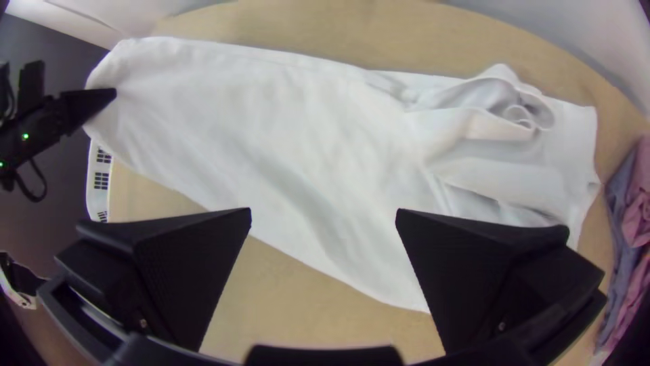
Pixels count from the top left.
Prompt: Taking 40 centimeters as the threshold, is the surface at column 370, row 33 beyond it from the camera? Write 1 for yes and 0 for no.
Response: 0

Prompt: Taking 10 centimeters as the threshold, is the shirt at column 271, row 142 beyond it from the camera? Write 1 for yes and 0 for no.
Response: 1

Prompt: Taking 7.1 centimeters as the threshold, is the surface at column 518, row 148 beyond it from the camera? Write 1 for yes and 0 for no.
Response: 1

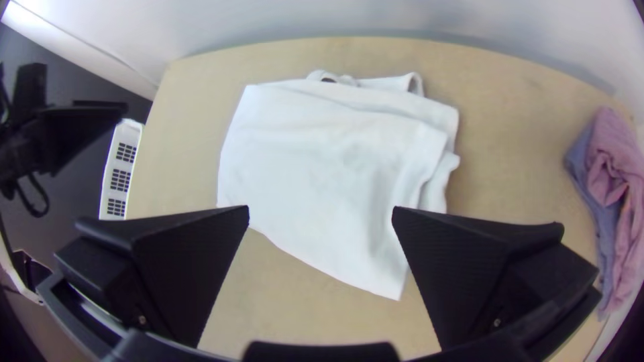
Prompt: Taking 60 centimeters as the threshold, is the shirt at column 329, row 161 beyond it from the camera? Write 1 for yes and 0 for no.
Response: 0

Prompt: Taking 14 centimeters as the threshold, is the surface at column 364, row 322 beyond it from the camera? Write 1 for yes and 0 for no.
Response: 1

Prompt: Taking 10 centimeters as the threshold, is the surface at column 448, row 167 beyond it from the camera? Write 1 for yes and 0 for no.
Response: 1

